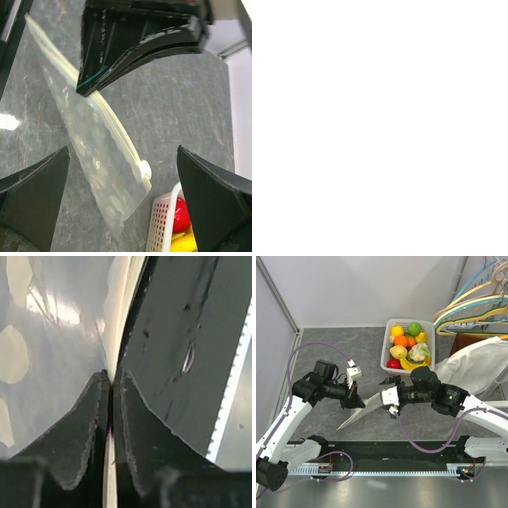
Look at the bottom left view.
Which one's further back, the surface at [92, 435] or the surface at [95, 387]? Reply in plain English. The surface at [95, 387].
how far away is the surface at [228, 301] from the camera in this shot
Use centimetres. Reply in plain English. The depth is 43.8 cm.
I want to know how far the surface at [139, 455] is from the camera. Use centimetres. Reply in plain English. 8.5 cm or so.
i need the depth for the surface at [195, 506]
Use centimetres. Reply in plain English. It's 3.3 cm away.
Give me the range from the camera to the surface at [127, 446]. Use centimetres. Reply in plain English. Around 9.1 cm.
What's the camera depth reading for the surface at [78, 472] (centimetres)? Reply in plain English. I'd estimate 7.4 cm.
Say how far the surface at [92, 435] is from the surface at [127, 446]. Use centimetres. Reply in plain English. Looks like 0.9 cm.
